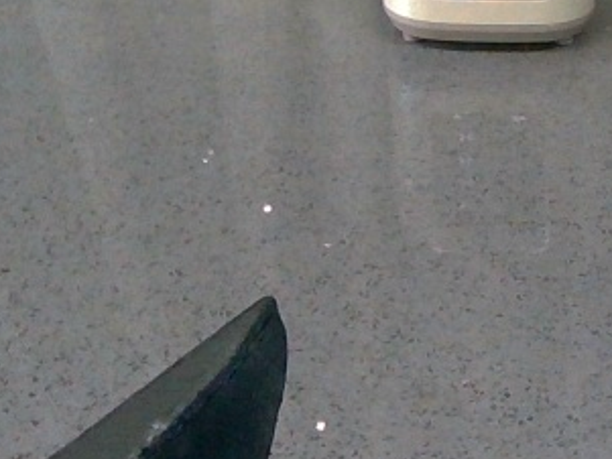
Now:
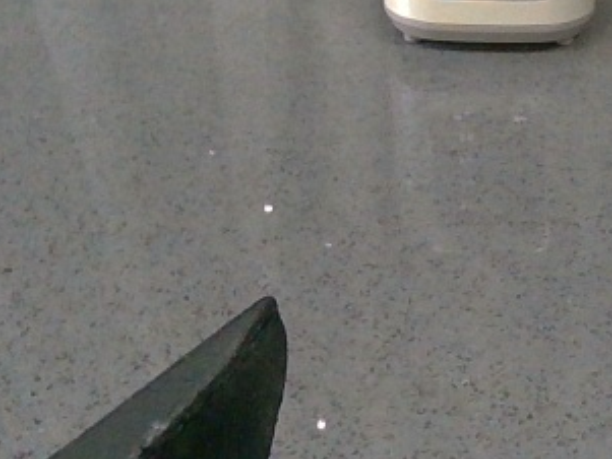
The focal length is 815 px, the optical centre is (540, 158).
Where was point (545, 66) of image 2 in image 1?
[545, 65]
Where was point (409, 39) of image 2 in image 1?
[408, 39]
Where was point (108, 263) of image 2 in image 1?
[106, 263]
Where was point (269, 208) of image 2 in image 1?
[268, 208]
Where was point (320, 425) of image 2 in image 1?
[319, 426]
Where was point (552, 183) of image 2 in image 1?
[551, 184]
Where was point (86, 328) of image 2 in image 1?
[84, 328]
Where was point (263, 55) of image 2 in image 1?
[262, 55]
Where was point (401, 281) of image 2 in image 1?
[401, 281]
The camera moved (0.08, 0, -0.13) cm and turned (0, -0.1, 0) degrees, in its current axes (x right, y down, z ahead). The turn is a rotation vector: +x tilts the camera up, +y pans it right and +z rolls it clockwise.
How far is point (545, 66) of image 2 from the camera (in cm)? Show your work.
Match in image 1: (545, 65)
Lens distortion: small
Corrected for the turn = (545, 65) rotated by (0, 0.1, 0) degrees = (546, 65)
Shift in x = 546 - 545 = 1 px, too small to triangulate
Depth by eye ≈ 56.0 cm
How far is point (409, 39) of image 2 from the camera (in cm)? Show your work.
Match in image 1: (408, 39)
Lens distortion: small
Corrected for the turn = (408, 39) rotated by (0, 0.1, 0) degrees = (409, 39)
Shift in x = 409 - 409 = 0 px, too small to triangulate
Depth by eye ≈ 58.6 cm
